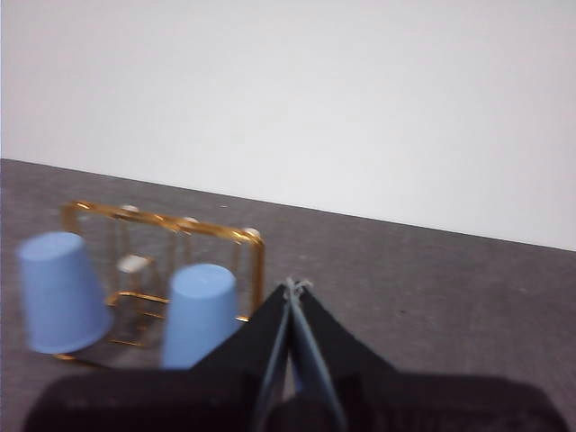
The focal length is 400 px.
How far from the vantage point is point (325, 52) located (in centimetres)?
71.1

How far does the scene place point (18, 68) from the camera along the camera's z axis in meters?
0.841

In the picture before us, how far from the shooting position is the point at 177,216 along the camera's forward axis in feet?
2.572

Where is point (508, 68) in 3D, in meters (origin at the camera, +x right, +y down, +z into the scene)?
(0.351, -0.240, 0.670)

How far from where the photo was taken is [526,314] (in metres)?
0.592

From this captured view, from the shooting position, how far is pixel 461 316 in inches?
22.78

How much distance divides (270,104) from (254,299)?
45.0 cm

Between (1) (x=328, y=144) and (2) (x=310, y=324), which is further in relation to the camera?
(1) (x=328, y=144)

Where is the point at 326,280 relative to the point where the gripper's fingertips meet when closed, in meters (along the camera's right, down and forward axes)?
(0.049, 0.077, 0.501)

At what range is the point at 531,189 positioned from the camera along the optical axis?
744mm

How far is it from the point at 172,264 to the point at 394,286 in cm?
35.3

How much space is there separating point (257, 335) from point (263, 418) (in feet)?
0.059

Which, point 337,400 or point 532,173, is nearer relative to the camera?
point 337,400

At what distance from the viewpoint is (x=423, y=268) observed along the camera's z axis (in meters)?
0.680

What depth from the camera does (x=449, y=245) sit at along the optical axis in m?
0.756

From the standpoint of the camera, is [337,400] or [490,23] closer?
[337,400]

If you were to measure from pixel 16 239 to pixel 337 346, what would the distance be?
2.471ft

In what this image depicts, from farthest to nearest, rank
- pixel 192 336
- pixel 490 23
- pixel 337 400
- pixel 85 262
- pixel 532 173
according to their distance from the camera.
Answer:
pixel 532 173
pixel 490 23
pixel 85 262
pixel 192 336
pixel 337 400

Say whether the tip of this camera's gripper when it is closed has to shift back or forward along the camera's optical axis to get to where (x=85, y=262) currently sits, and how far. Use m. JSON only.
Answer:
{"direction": "forward", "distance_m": 0.290}

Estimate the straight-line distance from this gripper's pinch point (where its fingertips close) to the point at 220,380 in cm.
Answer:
7.8

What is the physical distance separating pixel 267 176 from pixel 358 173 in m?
0.189

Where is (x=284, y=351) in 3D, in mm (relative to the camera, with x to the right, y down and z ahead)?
(-3, 39, 114)

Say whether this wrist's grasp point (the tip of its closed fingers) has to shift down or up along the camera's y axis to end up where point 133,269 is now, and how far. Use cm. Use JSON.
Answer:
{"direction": "down", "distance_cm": 2.8}

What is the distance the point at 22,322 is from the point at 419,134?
2.229 feet

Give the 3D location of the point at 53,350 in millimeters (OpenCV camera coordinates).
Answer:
(-245, 138, 413)

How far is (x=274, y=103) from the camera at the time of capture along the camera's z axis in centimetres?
77.1

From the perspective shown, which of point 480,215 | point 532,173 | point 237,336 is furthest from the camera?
point 480,215
